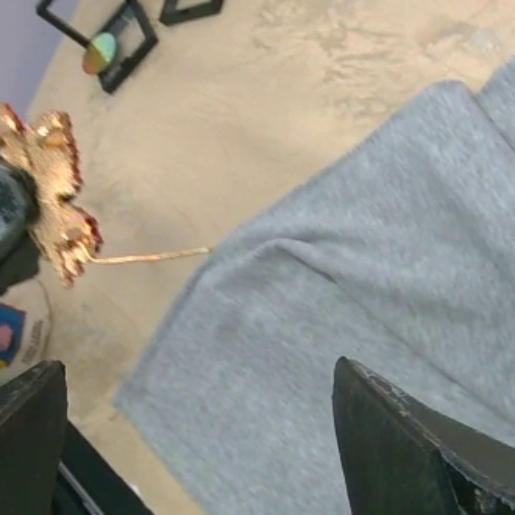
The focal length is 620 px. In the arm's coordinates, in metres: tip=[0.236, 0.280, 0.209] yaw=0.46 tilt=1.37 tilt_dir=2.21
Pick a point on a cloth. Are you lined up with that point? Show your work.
Cloth: at (493, 252)
Going straight down, the gripper lands at: (477, 469)
Gap right in the picture ≈ 0.031 m
Gap up in the picture ≈ 0.095 m
Picture right, in the arm's axes = (cos(yaw), sin(yaw)) = (cos(0.46), sin(0.46)) = (0.896, 0.444)
Picture up, in the arm's axes = (-sin(yaw), cos(yaw)) = (-0.444, 0.896)
Move = gap right · picture right + gap up · picture up = 0.031 · (0.896, 0.444) + 0.095 · (-0.444, 0.896) = (-0.014, 0.099) m
Target = tip + move = (0.236, 0.280) + (-0.014, 0.099) = (0.222, 0.379) m
Length of the move = √((-0.014)² + 0.099²) = 0.100 m
Lined up (within 0.02 m)? 0.100 ≥ 0.02, so no
